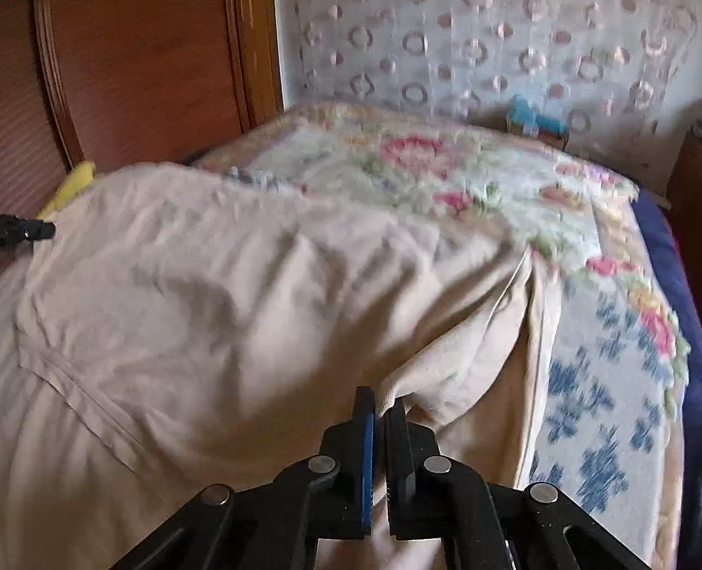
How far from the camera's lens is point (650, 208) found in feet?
2.959

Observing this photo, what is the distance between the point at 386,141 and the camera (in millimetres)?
1129

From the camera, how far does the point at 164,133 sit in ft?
2.781

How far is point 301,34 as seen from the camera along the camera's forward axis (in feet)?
5.488

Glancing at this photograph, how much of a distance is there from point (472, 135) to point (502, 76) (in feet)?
2.188

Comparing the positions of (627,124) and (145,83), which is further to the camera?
(627,124)

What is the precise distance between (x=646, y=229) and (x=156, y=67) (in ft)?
5.091

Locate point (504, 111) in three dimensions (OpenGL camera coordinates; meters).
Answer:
(0.799, 0.957, -1.583)

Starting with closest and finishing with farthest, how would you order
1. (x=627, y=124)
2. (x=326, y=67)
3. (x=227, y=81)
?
(x=227, y=81) → (x=627, y=124) → (x=326, y=67)

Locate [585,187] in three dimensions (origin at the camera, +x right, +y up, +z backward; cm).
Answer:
(78.0, 35.1, -95.2)

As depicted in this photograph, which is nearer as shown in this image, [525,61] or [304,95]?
[525,61]

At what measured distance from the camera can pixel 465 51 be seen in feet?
4.720

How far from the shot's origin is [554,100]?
1404mm

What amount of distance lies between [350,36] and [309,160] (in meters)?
1.168

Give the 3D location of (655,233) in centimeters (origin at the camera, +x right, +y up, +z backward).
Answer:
(98.3, 19.8, -80.5)

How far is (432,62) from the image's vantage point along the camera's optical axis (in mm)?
1555

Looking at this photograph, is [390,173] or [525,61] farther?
[525,61]

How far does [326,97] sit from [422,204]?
1491 millimetres

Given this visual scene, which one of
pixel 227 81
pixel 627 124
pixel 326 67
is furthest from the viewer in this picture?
pixel 326 67

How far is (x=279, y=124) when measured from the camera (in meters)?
1.240

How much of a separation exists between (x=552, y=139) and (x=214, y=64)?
1471mm

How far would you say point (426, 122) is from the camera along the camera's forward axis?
1.266m

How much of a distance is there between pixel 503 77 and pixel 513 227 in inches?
48.36
